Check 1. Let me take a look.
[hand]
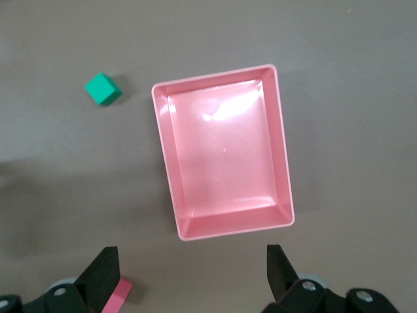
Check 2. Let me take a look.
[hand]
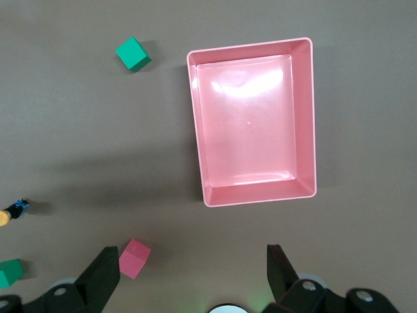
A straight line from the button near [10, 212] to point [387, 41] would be 38 inches long.
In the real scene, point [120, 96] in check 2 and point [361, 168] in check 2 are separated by 24 inches, point to point.
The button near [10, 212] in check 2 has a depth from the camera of 24 inches.
